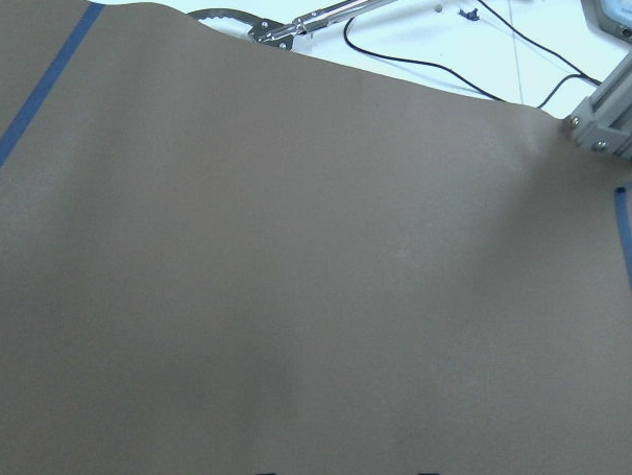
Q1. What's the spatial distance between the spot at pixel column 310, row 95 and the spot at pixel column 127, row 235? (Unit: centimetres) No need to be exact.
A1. Just about 16 cm.

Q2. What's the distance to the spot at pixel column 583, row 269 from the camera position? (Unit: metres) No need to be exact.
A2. The depth is 0.31 m.

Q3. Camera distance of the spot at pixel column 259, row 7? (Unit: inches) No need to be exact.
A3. The depth is 22 in.

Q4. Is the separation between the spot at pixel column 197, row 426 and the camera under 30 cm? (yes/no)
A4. Yes.

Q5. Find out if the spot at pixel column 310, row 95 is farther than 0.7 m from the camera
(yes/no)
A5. No.

